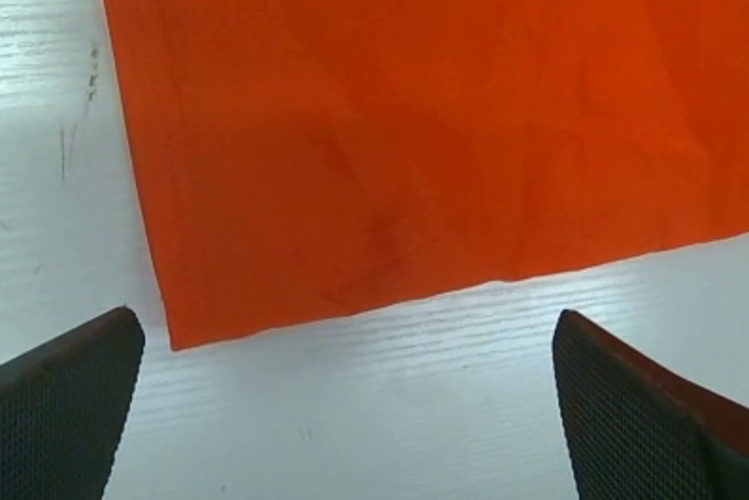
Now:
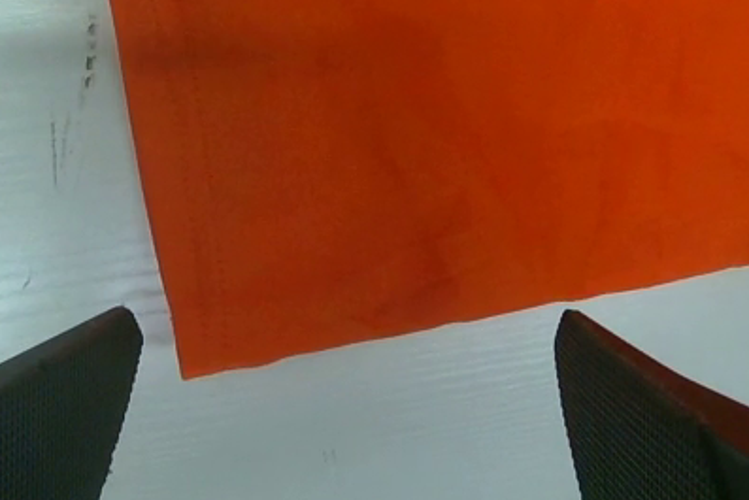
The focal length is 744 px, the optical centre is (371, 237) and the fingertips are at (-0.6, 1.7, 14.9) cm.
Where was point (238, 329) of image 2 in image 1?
[220, 305]
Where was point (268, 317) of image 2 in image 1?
[246, 293]
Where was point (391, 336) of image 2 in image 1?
[355, 313]
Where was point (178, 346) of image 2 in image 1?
[168, 320]
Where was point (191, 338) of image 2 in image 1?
[179, 312]
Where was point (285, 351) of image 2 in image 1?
[263, 325]
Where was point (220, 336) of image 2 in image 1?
[205, 311]
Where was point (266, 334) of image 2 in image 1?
[246, 310]
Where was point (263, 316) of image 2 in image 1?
[241, 292]
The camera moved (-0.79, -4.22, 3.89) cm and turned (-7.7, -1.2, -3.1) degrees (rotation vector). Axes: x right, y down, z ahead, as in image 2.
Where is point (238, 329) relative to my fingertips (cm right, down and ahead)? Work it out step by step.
Same point in image 1: (220, 305)
Lens distortion: small
Without the rotation = (220, 305) rotated by (7.7, 1.2, 3.1) degrees = (236, 197)
Parallax in y = 197 - 329 = -132 px
Pixels from centre = 197 - 237 = -40 px
Depth = (focal length × move down - pixels from centre × move ahead) / parallax = (744 × (-4.22) - (-40) × 3.89) / (-132) = (-3139.68 - (-155.6)) / (-132) = -2984.08 / (-132) = 22.6 cm
Right of the camera = (x - centre x) × depth / focal length = (238 - 371) × 22.6 / 744 = -4.0 cm
Down from the camera = (y - centre y) × depth / focal length = (329 - 237) × 22.6 / 744 = 2.8 cm
From the fingertips = (right, down, depth) - fingertips = (-4.0, 2.8, 22.6) - (-0.6, 1.7, 14.9) = (-3.4, 1.1, 7.7) cm
If I closed now, would that point be between the fingertips? no
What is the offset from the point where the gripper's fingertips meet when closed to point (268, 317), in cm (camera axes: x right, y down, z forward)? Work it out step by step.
Same point in image 1: (246, 293)
Lens distortion: small
Without the rotation = (246, 293) rotated by (7.7, 1.2, 3.1) degrees = (262, 186)
Parallax in y = 186 - 317 = -131 px
Pixels from centre = 186 - 237 = -51 px
Depth = (focal length × move down - pixels from centre × move ahead) / parallax = (744 × (-4.22) - (-51) × 3.89) / (-131) = (-3139.68 - (-198.39)) / (-131) = -2941.29 / (-131) = 22.5 cm
Right of the camera = (x - centre x) × depth / focal length = (268 - 371) × 22.5 / 744 = -3.1 cm
Down from the camera = (y - centre y) × depth / focal length = (317 - 237) × 22.5 / 744 = 2.4 cm
From the fingertips = (right, down, depth) - fingertips = (-3.1, 2.4, 22.5) - (-0.6, 1.7, 14.9) = (-2.5, 0.7, 7.6) cm
If I closed now, would that point be between the fingertips? no
